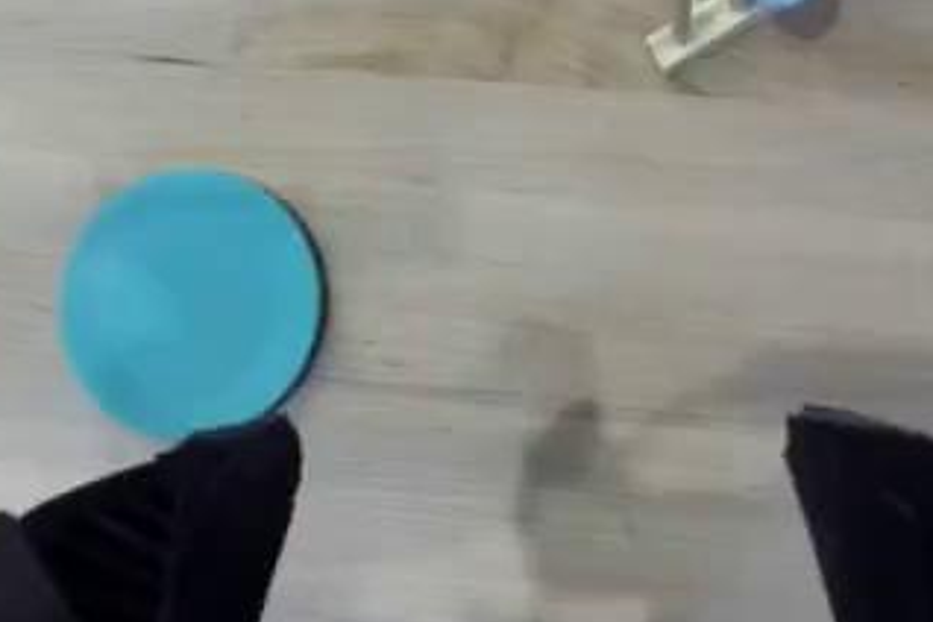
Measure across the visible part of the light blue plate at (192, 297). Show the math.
Actual span: about 11.7 cm
Opposite edges: (61, 334), (320, 269)
Span in pixels = sqrt((320 - 61)^2 + (334 - 269)^2) = 267 px
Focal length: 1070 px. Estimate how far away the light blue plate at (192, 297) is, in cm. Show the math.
Depth = focal length * actual span / span in pixels = 1070 * 11.7 / 267 = 46.9 cm
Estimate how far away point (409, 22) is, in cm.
45.8
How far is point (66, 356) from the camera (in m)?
0.466
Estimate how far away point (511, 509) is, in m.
0.441
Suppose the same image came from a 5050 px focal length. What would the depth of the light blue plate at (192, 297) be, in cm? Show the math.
Depth = focal length * actual span / span in pixels = 5050 * 11.7 / 267 = 221.3 cm
